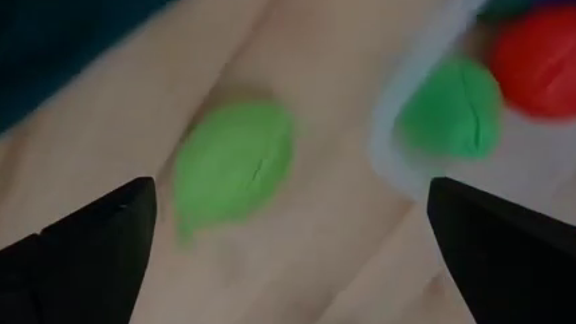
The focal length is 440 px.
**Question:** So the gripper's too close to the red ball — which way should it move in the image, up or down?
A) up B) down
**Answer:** B)

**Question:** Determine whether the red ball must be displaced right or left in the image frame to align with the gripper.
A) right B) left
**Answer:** B)

